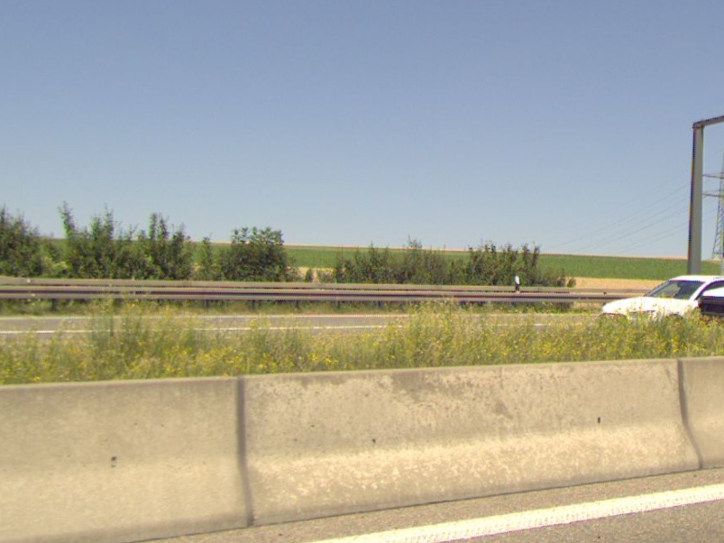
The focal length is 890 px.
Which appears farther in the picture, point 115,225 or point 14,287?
point 115,225

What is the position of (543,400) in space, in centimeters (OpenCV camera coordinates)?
(130, 88, 621)

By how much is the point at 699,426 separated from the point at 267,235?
23856 millimetres

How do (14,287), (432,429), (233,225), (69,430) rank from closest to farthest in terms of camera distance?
(69,430) < (432,429) < (14,287) < (233,225)

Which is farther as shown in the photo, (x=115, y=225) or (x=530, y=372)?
(x=115, y=225)

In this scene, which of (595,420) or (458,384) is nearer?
(458,384)

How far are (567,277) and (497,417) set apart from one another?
2963 centimetres

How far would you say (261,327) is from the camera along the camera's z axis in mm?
7800

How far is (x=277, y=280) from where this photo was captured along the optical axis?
87.9ft

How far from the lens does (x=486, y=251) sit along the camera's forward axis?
3332 cm

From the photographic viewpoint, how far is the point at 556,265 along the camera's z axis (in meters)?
34.3

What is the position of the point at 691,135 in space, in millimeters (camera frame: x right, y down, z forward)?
(13742, -5447, 35704)

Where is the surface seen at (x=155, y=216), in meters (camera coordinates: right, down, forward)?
(-6.35, -1.68, 28.79)

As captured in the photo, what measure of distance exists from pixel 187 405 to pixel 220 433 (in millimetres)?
251

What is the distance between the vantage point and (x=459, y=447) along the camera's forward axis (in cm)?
581

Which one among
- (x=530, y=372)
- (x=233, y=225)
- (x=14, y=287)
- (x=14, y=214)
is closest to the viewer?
(x=530, y=372)

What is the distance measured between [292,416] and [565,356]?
9.07ft

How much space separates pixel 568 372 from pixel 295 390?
6.75 feet

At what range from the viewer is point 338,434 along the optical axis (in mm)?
5599

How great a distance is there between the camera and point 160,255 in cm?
2855

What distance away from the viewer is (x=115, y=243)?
27.9 m

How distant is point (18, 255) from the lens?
2662 centimetres

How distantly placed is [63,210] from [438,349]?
23.1m
